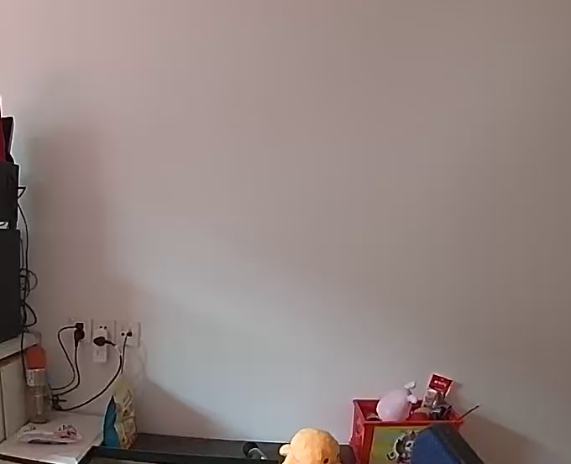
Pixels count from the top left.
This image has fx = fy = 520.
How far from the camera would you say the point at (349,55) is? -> ~173.4 centimetres
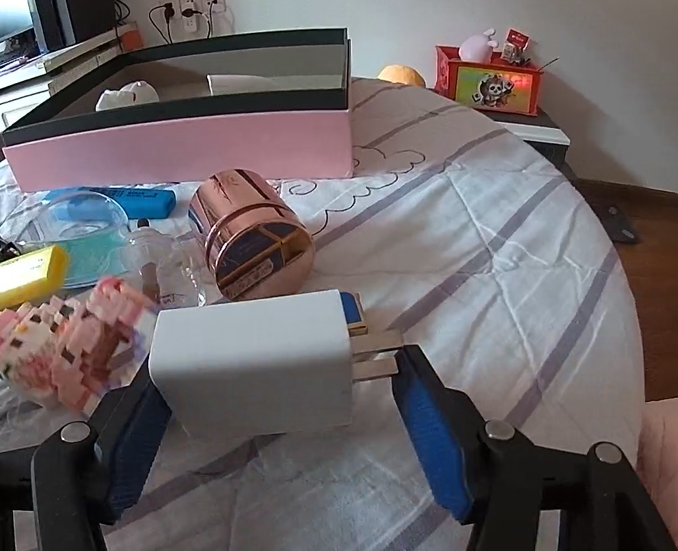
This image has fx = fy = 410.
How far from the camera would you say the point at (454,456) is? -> ~7.4 centimetres
